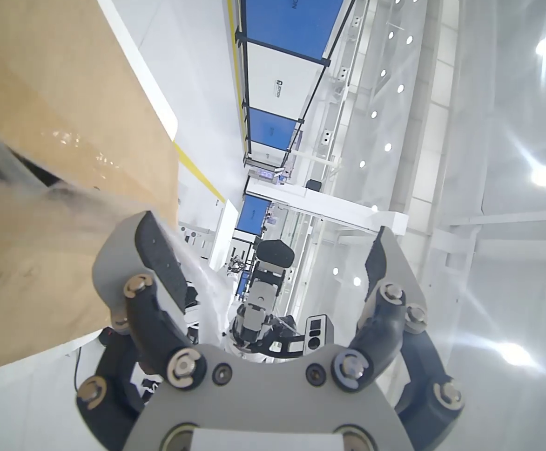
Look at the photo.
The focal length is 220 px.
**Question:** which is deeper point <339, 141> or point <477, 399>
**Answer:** point <339, 141>

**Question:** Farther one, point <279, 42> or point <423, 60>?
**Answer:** point <423, 60>

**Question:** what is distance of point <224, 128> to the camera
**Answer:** 3.32 m

